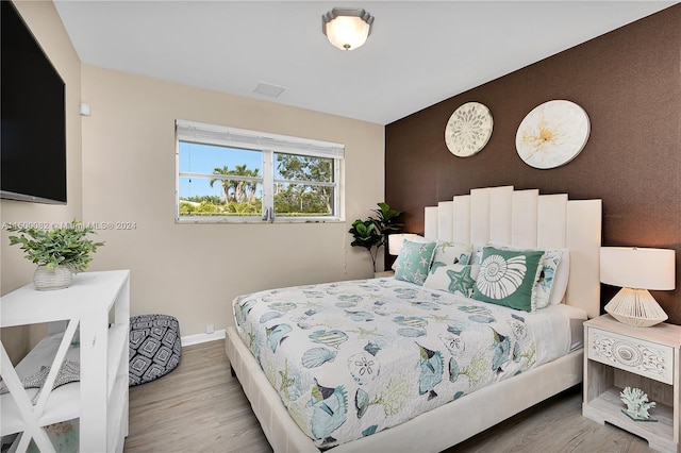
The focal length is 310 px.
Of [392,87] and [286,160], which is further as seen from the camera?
[286,160]

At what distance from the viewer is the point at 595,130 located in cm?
234

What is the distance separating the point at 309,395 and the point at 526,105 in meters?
2.94

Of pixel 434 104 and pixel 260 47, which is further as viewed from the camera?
pixel 434 104

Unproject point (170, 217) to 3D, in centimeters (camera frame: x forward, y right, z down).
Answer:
(305, -168, -9)

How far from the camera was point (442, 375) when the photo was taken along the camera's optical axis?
1518 millimetres

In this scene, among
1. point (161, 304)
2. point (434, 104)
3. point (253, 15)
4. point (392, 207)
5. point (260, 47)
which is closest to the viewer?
point (253, 15)

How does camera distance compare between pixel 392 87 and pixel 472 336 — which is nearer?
pixel 472 336

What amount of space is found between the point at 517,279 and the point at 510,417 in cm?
88

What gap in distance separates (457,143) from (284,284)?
254 cm

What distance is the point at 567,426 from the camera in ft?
6.12

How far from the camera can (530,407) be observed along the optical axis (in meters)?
2.04

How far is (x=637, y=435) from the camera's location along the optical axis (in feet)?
5.82

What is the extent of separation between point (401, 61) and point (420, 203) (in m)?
1.76

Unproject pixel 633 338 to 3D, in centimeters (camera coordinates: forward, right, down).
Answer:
(179, 171, 65)

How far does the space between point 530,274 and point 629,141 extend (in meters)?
1.17

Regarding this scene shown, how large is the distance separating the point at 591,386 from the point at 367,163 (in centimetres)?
325

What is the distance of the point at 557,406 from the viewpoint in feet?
6.81

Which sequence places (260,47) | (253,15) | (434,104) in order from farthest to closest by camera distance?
1. (434,104)
2. (260,47)
3. (253,15)

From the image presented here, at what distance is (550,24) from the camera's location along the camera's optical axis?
7.07 ft

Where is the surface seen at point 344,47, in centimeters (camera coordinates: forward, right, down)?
(208, 3, -122)

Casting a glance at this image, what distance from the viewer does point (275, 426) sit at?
145 cm

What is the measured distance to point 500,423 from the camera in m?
1.90
